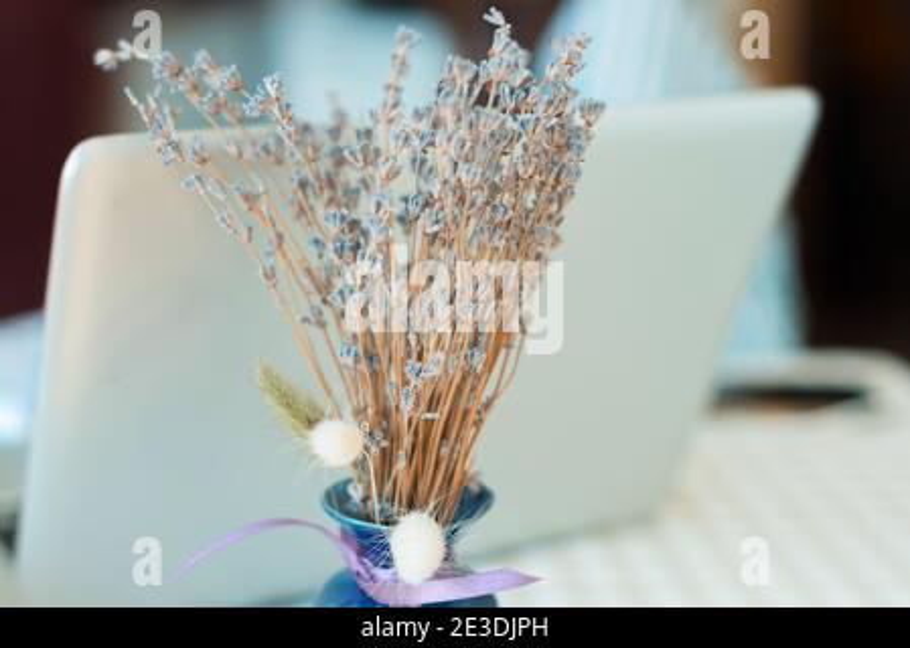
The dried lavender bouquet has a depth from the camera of 62.3 cm.
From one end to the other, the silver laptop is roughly 30.9 cm.
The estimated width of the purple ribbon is 1.1 cm.
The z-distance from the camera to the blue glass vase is 65.5 cm.
